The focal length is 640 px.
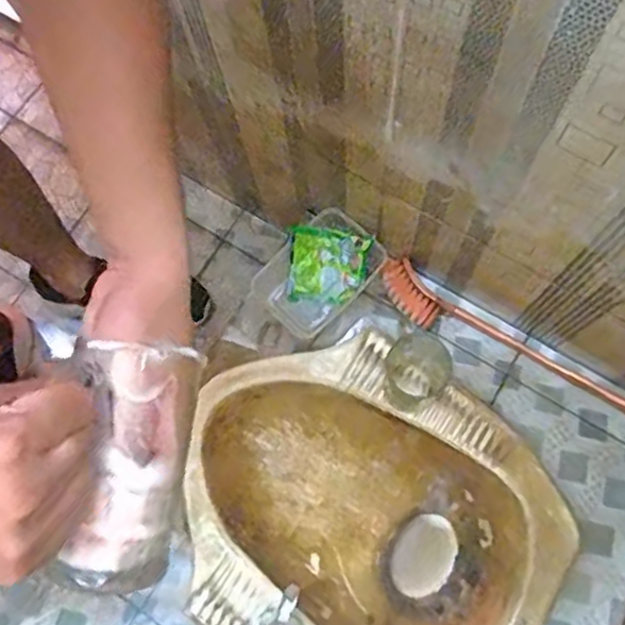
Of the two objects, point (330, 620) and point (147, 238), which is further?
point (330, 620)

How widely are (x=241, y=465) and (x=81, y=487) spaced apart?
22.46 inches

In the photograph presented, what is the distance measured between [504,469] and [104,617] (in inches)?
20.70

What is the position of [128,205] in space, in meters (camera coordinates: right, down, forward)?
(-0.105, -0.061, 0.366)

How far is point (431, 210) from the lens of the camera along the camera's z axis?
0.72 m

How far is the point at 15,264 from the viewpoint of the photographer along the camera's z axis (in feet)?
3.86

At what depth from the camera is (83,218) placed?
1.16 meters

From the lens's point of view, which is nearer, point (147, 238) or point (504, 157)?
point (147, 238)

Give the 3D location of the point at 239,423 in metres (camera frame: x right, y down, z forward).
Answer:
(-0.099, 0.149, 0.892)

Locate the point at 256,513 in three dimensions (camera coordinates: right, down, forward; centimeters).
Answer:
(-7.4, 26.7, 88.3)

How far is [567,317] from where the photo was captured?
780mm

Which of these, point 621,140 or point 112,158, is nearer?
point 112,158

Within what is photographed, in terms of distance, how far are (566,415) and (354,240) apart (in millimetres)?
365

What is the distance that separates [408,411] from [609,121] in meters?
0.48

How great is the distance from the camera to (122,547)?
35.1 centimetres

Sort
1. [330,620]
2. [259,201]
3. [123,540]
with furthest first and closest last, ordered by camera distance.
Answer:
1. [259,201]
2. [330,620]
3. [123,540]

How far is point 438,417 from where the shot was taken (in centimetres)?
82.6

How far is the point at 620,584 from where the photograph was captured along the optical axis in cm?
81.5

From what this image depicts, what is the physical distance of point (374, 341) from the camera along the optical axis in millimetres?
857

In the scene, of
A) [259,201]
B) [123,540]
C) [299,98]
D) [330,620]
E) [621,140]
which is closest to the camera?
[123,540]

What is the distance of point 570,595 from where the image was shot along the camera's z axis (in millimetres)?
814

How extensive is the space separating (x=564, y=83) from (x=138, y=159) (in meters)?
0.29
